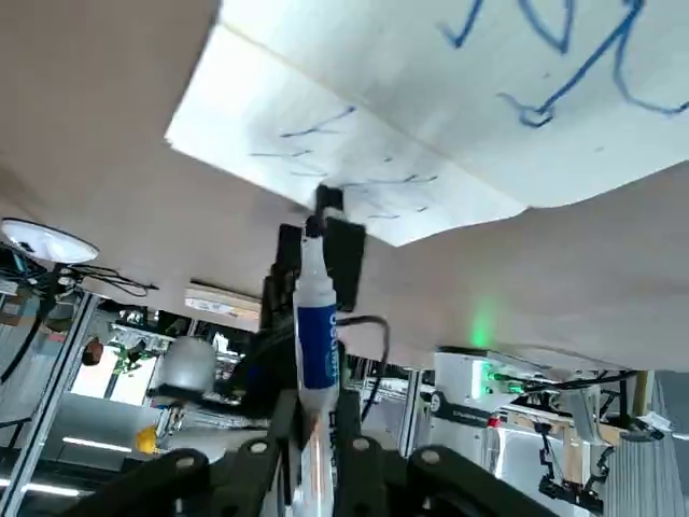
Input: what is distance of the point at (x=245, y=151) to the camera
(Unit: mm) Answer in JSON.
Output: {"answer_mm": 282}
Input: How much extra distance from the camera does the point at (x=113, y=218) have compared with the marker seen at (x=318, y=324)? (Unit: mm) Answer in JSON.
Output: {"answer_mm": 380}
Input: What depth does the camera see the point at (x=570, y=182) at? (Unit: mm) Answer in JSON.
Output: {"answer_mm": 233}
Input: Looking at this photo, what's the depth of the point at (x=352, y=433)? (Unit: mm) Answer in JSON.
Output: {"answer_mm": 116}
